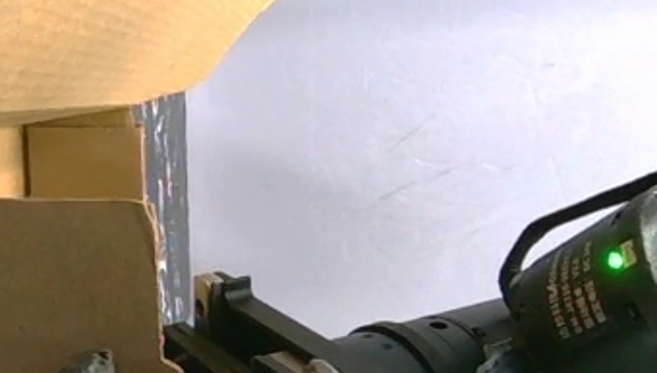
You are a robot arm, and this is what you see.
(1) Taking 0.37 m as the threshold, is the spot at pixel (443, 341) beyond it from the camera? (yes/no)
Solution: no
(2) Say the depth of the spot at pixel (186, 163).
Solution: 0.739 m
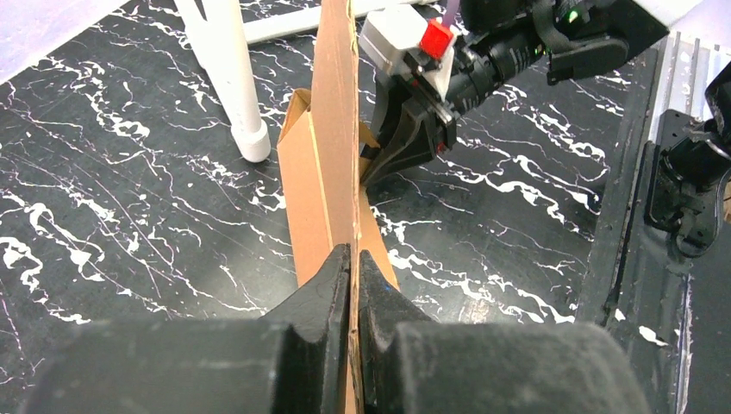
(3) Taking 0.2 m as the threshold, is the spot at pixel (246, 106) beyond it from the camera? (yes/no)
Solution: yes
(4) Say the depth of the spot at pixel (378, 129).
Solution: 0.357 m
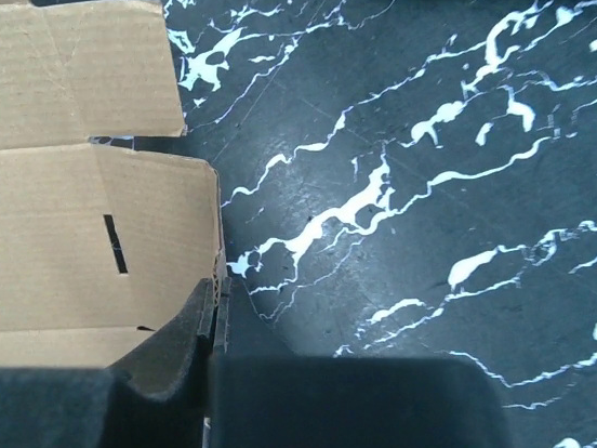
(5) Taking 0.51 m as the threshold, is the spot at pixel (180, 67) beyond it from the camera? (yes/no)
Solution: no
(6) Say the depth of the spot at pixel (303, 324).
Solution: 0.230 m
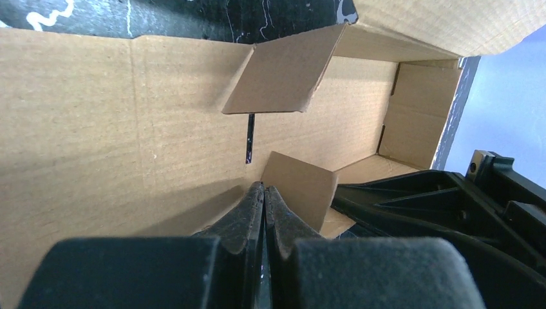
(7) Taking 0.2 m as the threshold, is the spot at pixel (306, 51) beyond it from the camera? (yes/no)
Solution: no
(8) Say the depth of the spot at pixel (420, 139).
Solution: 0.241 m
